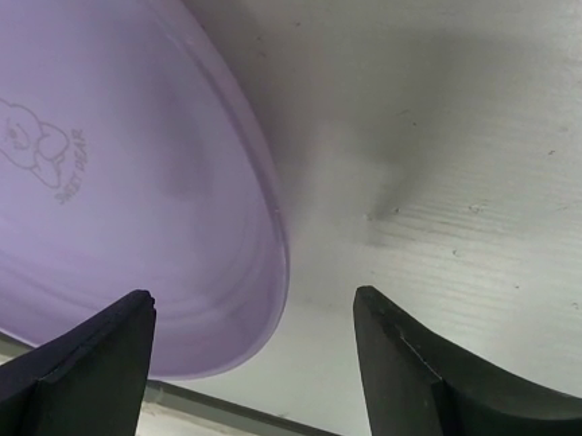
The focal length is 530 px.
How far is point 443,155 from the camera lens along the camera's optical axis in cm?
12.9

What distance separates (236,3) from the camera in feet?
0.39

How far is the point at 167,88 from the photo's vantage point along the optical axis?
5.38 inches

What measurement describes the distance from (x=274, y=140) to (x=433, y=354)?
7.2 cm

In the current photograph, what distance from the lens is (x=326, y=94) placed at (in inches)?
5.01

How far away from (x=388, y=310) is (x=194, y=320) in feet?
0.33

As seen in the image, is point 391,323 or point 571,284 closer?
point 391,323

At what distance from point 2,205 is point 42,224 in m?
0.02

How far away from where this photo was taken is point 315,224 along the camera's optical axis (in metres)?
0.16

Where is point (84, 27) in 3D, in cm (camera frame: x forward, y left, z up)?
(13.2, 5.2, 4.8)

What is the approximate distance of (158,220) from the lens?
174 mm

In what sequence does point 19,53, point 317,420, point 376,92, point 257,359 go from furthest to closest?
1. point 317,420
2. point 257,359
3. point 19,53
4. point 376,92

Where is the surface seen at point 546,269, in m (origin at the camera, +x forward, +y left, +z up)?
(0.144, -0.068, -0.014)

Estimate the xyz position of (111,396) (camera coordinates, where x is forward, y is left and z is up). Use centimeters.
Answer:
(10.6, 3.7, -3.6)

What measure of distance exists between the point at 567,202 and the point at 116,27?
0.12 meters

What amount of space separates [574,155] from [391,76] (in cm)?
4.4

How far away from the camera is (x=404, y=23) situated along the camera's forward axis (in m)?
0.11

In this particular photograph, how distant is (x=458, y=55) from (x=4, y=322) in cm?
21.6

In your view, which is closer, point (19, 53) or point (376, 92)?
point (376, 92)

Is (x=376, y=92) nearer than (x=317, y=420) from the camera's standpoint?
Yes

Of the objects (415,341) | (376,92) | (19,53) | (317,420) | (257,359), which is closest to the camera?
(415,341)

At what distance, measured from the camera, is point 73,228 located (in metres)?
0.19

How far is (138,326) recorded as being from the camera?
128 mm
